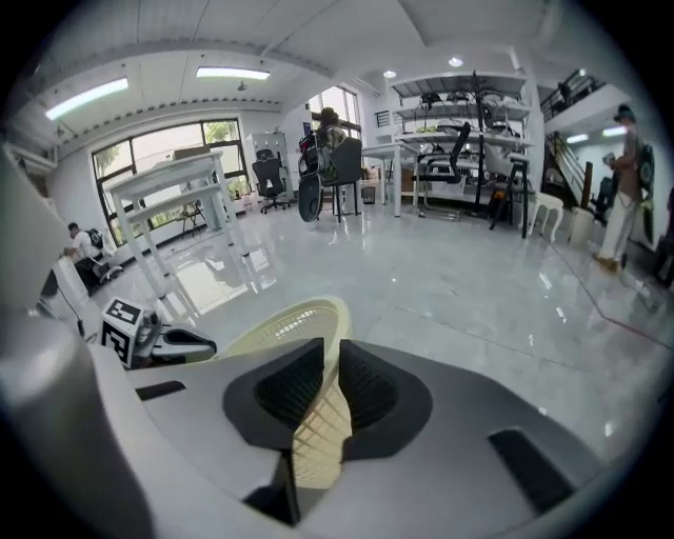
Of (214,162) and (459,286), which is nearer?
(459,286)

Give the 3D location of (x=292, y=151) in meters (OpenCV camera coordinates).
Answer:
(-1.211, -3.313, 4.006)

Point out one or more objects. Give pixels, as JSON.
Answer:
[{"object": "mesh wall", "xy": [315, 432]}]

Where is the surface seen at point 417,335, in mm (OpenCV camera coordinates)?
(264, 225, 443)

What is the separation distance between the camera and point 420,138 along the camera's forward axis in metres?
1.77

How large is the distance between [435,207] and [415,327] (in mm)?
2065

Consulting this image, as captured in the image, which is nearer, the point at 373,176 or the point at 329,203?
the point at 329,203

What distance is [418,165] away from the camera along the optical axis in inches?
52.89

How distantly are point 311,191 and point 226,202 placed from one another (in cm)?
78.4

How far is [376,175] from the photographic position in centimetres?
688.7

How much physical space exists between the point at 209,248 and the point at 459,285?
221.8 cm

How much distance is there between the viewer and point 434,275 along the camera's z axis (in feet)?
2.27

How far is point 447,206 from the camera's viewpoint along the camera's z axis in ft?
6.53

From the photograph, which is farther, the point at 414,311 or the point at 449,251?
the point at 449,251

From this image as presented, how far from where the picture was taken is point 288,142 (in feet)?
12.82

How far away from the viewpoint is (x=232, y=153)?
10.555 ft

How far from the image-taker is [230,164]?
3300mm

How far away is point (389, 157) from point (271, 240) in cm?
181.9
